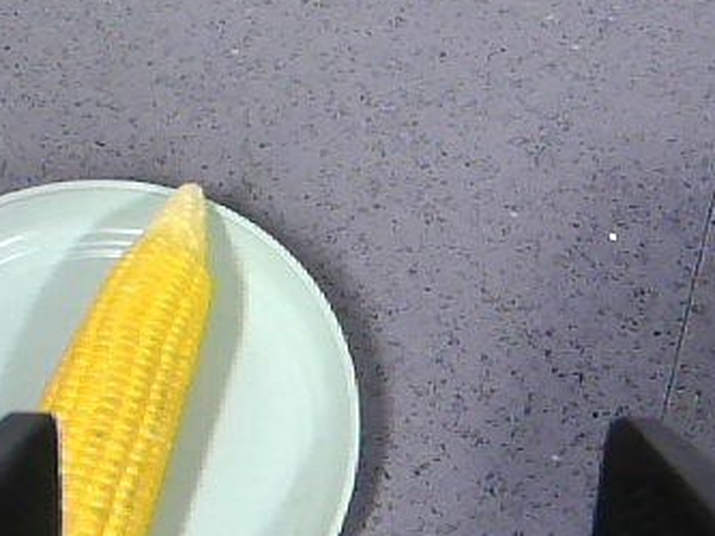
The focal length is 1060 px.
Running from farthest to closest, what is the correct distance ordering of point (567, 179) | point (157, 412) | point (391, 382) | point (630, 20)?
point (630, 20) → point (567, 179) → point (391, 382) → point (157, 412)

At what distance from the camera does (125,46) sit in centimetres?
47.6

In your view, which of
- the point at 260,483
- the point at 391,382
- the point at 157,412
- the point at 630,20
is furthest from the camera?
the point at 630,20

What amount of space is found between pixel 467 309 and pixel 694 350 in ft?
0.29

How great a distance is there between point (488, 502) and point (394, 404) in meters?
0.05

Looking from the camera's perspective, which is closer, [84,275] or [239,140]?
[84,275]

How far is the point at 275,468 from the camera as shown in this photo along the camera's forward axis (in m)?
0.38

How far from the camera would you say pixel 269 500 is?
0.37 meters

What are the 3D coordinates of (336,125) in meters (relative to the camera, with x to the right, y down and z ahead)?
(-0.009, -0.063, 0.460)

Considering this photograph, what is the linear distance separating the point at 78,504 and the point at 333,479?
8.6 centimetres

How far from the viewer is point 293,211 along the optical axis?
43.7 centimetres

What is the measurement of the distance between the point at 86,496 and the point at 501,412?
0.510ft

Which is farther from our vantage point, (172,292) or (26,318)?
(26,318)

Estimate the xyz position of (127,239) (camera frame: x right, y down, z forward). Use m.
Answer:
(-0.089, -0.011, 0.409)

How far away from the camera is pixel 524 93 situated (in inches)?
18.65

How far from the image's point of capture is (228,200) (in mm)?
439

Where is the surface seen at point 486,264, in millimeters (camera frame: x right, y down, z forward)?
(53, -1, 430)

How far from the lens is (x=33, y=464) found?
105 mm

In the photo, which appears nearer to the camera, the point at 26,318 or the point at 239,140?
the point at 26,318

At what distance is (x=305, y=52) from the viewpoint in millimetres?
479

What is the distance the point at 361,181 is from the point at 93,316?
0.14 meters

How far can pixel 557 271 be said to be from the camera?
0.43 meters

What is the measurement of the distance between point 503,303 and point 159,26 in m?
0.20
